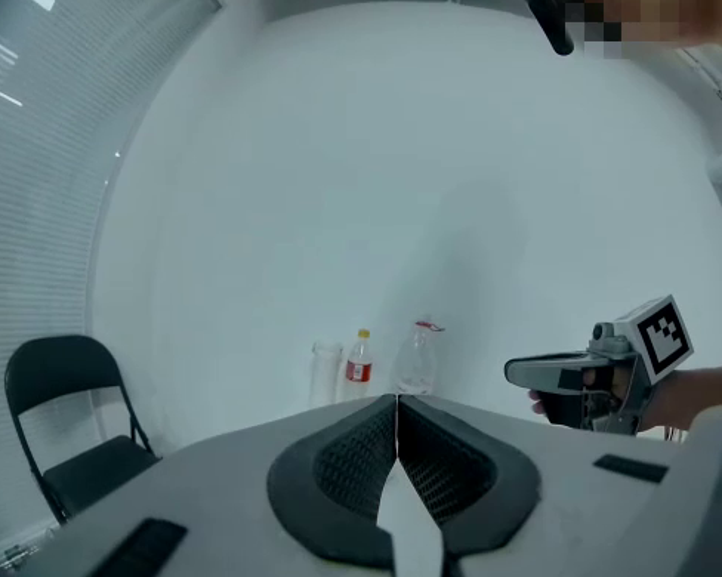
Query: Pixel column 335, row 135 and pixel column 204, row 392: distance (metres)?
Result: 1.001 metres.
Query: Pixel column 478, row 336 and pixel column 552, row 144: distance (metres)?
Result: 0.672 metres.
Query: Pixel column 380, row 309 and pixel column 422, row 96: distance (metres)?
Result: 0.730 metres.
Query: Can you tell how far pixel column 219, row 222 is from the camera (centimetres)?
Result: 73.5 centimetres.
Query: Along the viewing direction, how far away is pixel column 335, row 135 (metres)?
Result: 0.661 metres.
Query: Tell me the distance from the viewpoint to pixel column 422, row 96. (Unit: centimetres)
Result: 60.3 centimetres.
